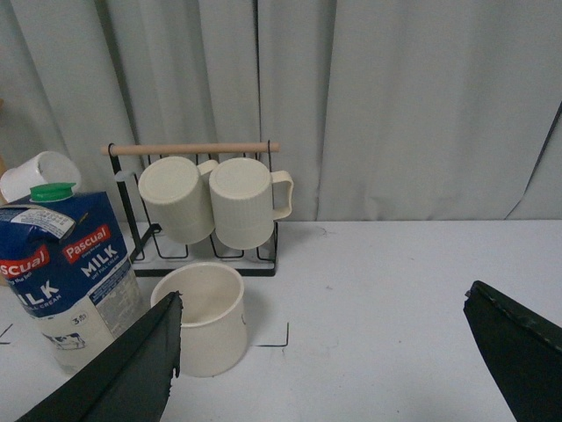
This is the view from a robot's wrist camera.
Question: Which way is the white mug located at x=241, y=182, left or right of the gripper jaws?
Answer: left

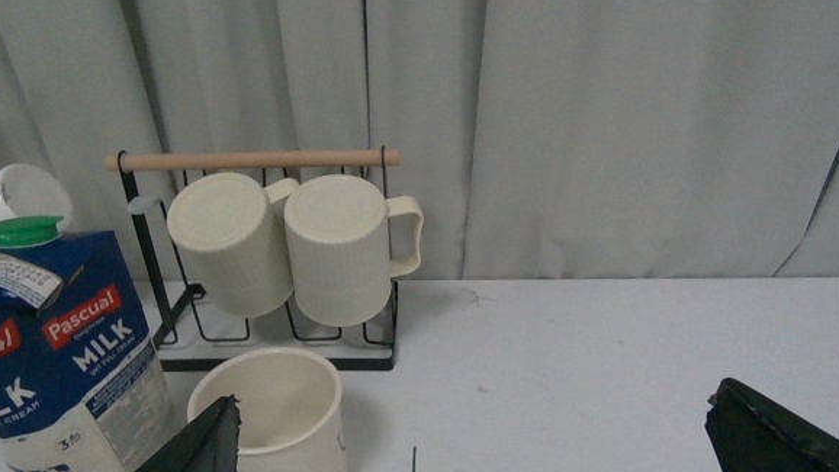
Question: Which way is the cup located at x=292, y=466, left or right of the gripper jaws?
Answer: left

